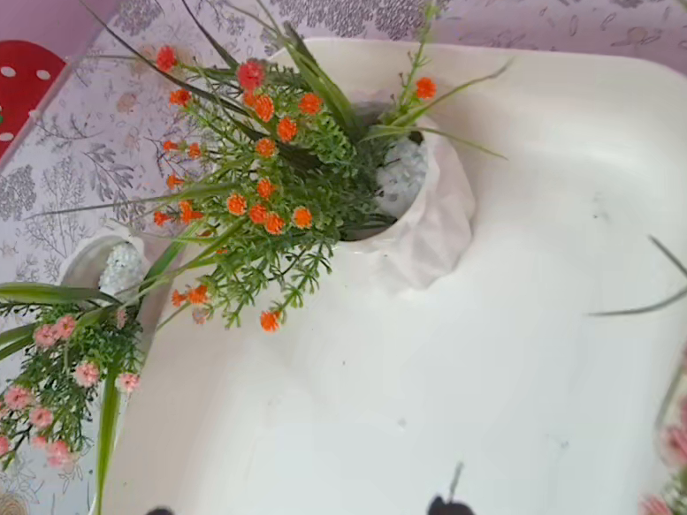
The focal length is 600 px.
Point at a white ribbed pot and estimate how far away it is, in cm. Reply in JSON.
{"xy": [421, 246], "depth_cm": 30.5}
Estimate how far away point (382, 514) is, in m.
0.326
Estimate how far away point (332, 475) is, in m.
0.344
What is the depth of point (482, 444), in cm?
31.4
